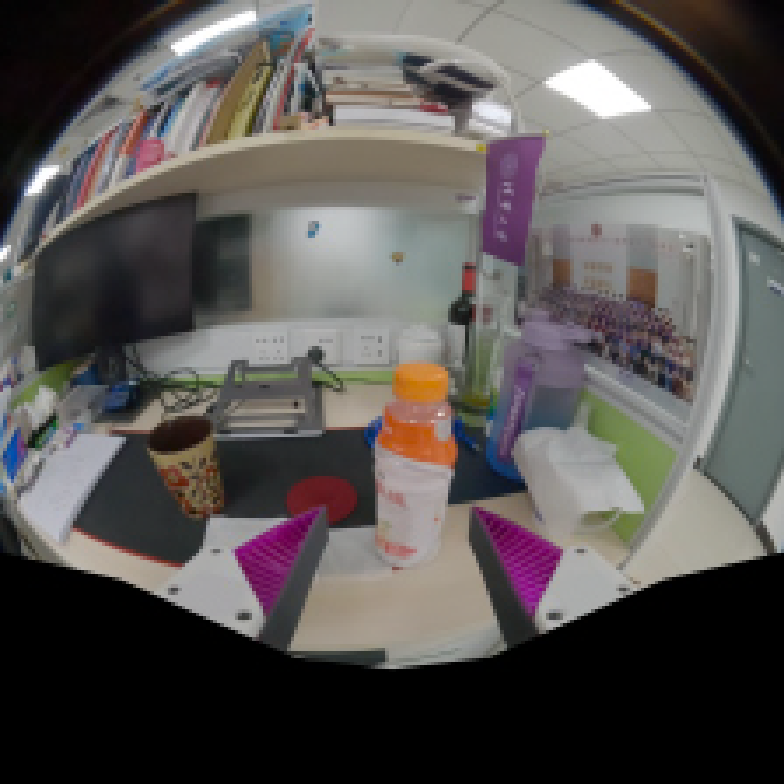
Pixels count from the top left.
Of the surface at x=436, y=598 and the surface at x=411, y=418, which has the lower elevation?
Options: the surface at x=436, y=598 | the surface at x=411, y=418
the surface at x=436, y=598
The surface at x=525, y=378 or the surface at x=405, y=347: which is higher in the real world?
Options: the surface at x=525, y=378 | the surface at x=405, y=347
the surface at x=525, y=378
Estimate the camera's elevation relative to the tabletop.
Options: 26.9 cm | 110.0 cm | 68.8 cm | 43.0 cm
26.9 cm
